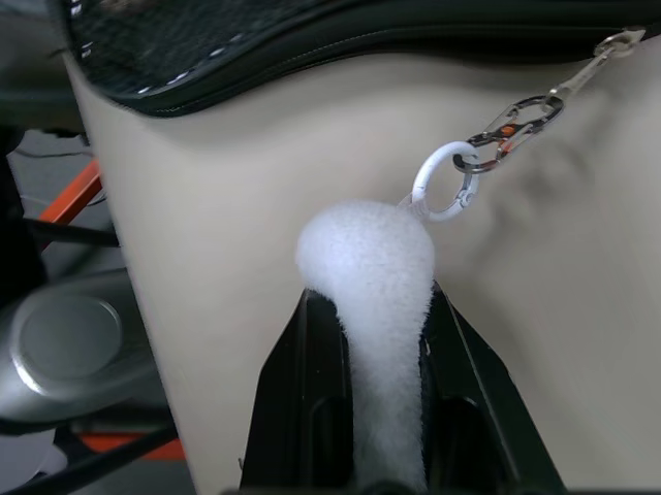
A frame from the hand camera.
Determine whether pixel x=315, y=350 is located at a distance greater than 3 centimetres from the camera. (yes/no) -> Yes
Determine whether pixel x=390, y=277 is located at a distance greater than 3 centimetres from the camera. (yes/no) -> Yes
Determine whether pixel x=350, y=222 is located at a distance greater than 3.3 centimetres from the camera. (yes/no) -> Yes
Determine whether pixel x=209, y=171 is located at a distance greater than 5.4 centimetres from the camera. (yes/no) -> Yes
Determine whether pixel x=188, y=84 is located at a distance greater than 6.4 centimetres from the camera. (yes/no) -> Yes
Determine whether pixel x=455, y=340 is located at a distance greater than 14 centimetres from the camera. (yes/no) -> No
